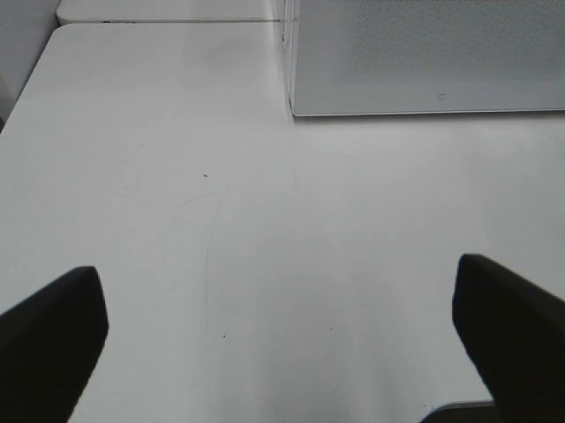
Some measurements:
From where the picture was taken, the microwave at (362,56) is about 48.2 cm away.
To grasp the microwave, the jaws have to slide right.
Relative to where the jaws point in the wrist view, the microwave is 4.1 cm up.
